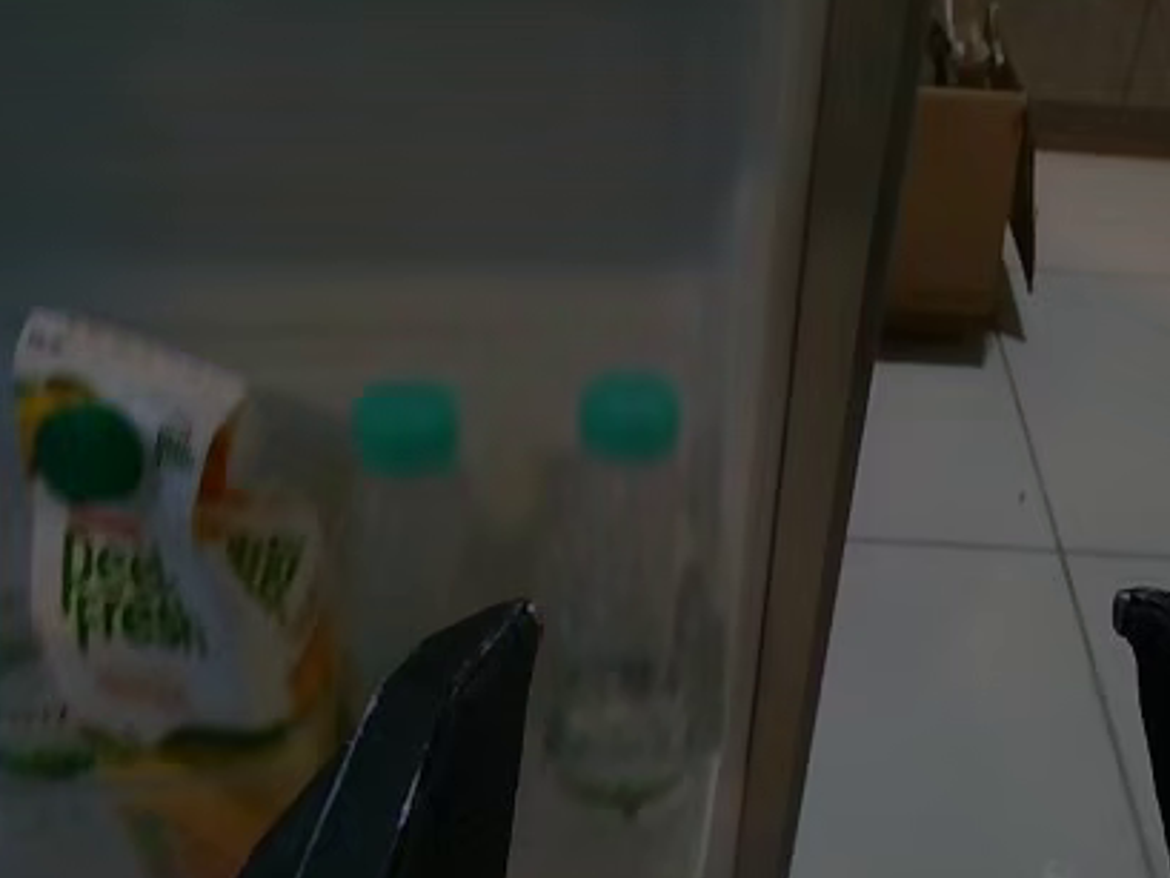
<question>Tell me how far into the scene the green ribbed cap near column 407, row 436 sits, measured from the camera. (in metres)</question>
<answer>0.315</answer>
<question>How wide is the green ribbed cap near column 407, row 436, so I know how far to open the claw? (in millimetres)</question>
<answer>28</answer>
